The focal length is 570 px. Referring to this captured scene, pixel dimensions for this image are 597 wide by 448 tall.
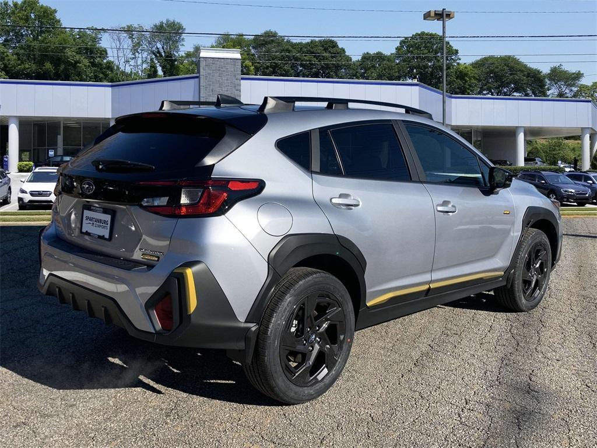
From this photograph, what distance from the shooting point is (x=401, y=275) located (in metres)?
4.02

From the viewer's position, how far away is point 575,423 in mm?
3260

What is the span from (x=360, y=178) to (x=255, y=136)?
2.78ft

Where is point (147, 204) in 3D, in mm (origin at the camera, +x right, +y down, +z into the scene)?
(-841, -109, 3152)

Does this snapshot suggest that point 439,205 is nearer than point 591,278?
Yes

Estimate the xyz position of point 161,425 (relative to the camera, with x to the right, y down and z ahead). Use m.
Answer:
(-0.77, 1.13, 3.18)

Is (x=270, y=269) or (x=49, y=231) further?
(x=49, y=231)

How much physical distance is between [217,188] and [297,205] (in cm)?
52

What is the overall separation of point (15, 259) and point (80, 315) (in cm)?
258

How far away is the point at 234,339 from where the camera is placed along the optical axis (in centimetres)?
311

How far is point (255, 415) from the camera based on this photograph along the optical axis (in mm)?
3318

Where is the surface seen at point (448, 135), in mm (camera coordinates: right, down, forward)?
(1249, -737, 4734)

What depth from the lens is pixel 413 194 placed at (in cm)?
412

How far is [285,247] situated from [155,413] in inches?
49.3

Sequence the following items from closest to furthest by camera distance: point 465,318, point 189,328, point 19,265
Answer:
point 189,328 < point 465,318 < point 19,265

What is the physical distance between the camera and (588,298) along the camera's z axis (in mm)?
6094

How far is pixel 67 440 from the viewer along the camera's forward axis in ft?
9.90

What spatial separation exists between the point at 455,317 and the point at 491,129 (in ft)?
147

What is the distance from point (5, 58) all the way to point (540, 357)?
79362 mm

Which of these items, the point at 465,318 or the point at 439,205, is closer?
the point at 439,205

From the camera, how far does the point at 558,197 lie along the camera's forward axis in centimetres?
2458

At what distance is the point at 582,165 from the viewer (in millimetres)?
46188

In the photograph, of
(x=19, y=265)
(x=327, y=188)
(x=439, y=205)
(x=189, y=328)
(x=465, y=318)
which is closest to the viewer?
(x=189, y=328)
